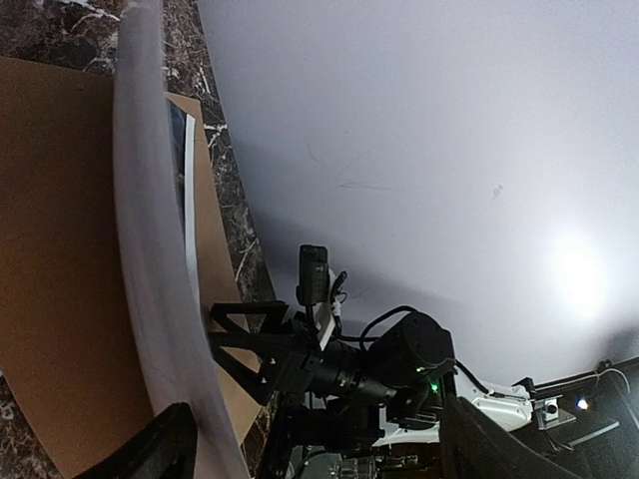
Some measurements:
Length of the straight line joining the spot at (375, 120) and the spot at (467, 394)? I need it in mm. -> 409 mm
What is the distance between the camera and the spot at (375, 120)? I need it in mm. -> 498 mm
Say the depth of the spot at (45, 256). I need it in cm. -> 16.8 cm
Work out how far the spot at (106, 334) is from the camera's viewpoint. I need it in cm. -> 20.9 cm
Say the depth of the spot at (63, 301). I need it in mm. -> 177 mm
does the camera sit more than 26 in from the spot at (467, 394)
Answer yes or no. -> no
